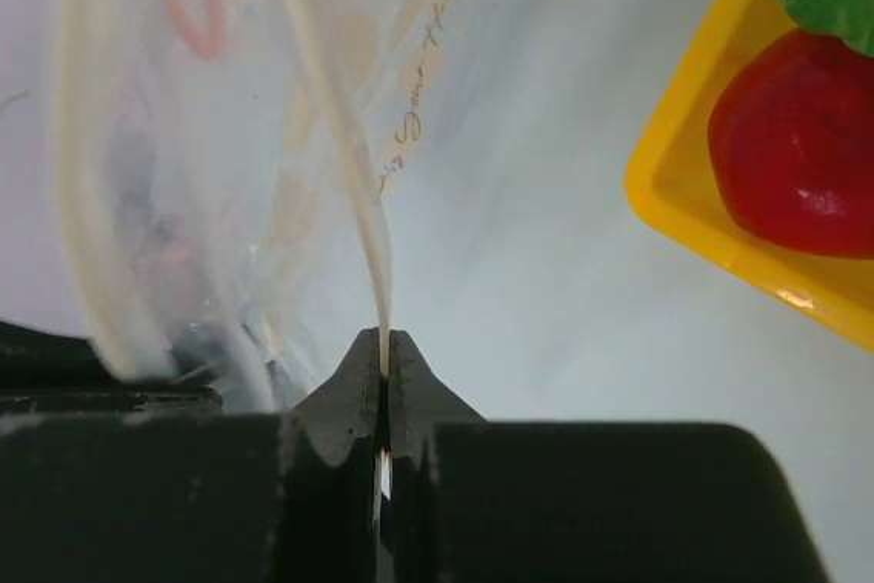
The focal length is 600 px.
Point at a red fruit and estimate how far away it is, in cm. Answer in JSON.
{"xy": [793, 120], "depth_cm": 17.7}
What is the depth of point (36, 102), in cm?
59.8
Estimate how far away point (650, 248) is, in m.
0.29
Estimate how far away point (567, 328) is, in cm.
32.5
